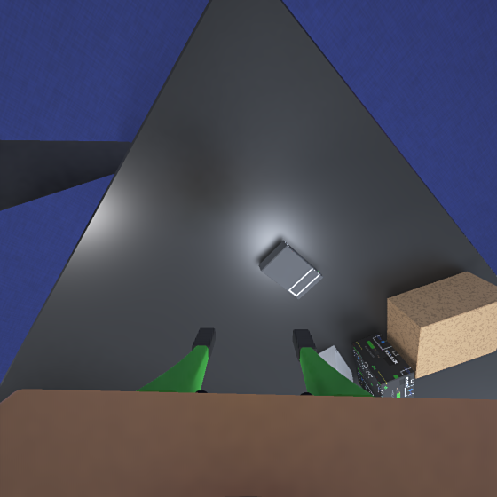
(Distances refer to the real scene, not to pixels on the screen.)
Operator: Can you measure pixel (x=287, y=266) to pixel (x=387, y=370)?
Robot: 0.192 metres
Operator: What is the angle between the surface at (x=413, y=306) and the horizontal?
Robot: 90°
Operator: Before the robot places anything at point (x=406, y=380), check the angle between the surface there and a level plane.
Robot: 1°
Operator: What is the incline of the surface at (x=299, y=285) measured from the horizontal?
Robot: 0°
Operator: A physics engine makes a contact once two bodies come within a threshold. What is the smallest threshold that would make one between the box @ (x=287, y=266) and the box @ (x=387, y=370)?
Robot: 0.137 metres
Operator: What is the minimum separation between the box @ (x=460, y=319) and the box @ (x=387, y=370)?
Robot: 0.010 metres
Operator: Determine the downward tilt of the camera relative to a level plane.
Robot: 63°
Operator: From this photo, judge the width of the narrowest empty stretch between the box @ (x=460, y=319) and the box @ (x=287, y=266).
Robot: 0.115 metres
